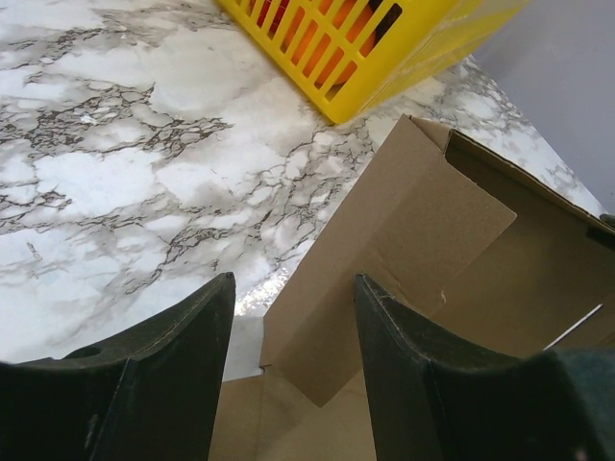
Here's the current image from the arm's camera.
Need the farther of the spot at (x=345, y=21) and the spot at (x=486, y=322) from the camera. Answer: The spot at (x=345, y=21)
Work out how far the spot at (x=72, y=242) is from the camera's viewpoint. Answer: 18.0 centimeters
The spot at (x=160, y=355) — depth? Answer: 7.7 centimeters
